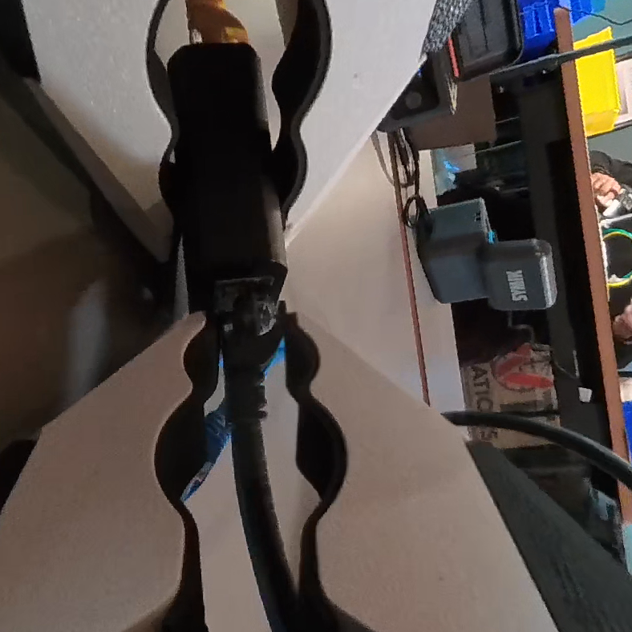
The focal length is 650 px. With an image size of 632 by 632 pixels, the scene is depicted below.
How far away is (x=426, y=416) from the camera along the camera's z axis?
4.01 inches

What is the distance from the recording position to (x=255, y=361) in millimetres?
137

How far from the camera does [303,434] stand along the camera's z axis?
0.107 meters

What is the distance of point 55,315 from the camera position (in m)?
0.128
